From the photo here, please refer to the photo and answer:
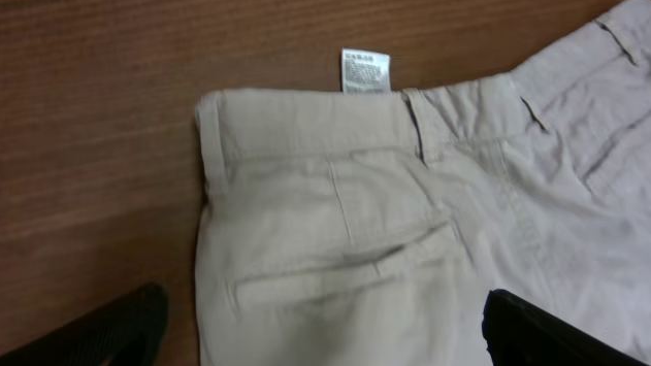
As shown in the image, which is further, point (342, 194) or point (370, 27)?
point (370, 27)

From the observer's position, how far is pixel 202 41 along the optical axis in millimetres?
217

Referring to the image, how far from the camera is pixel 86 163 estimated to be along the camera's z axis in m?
0.188

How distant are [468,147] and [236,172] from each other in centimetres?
17.0

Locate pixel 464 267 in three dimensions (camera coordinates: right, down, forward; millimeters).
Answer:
(97, 59, 231)

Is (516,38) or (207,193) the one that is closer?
(207,193)

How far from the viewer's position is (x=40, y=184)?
0.592 feet

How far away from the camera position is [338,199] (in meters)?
0.218

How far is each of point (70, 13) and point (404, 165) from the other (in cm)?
22.9

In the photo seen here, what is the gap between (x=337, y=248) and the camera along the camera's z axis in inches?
8.23

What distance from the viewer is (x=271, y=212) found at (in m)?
0.206

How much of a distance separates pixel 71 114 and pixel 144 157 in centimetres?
4.6

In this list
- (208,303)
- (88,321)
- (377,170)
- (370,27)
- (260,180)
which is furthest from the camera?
(370,27)

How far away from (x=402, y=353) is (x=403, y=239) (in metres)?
0.071

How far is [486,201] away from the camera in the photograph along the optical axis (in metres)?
0.247

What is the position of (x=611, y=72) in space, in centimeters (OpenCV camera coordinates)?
(26.6, -10.3, 30.6)

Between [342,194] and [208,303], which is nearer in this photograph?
[208,303]

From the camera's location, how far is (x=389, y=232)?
0.726ft

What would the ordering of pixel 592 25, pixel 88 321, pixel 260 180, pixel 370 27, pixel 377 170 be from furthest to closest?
pixel 592 25 → pixel 370 27 → pixel 377 170 → pixel 260 180 → pixel 88 321

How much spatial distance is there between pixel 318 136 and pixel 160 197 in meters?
0.103

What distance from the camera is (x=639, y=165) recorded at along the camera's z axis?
29.3cm

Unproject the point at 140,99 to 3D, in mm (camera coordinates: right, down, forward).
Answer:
(-111, -50, 201)

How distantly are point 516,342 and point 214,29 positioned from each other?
0.231m
